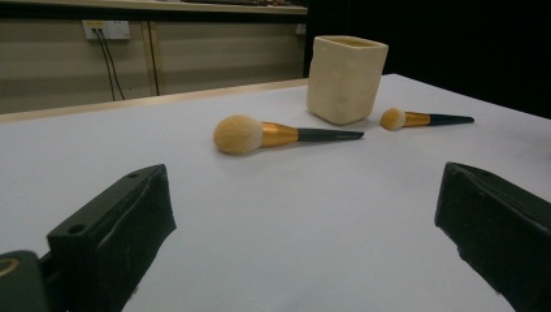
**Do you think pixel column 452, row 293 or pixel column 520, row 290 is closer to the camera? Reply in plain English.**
Pixel column 520, row 290.

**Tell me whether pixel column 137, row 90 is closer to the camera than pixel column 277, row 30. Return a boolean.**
True

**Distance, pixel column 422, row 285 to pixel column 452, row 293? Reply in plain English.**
Around 2 centimeters, point to point.

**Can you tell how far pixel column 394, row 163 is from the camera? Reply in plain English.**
Roughly 33 centimeters.

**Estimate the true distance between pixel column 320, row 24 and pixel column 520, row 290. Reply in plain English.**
Approximately 151 centimeters.

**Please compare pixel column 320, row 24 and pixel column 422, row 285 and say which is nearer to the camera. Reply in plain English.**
pixel column 422, row 285

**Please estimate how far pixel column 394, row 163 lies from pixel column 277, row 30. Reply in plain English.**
It comes to 161 centimeters.

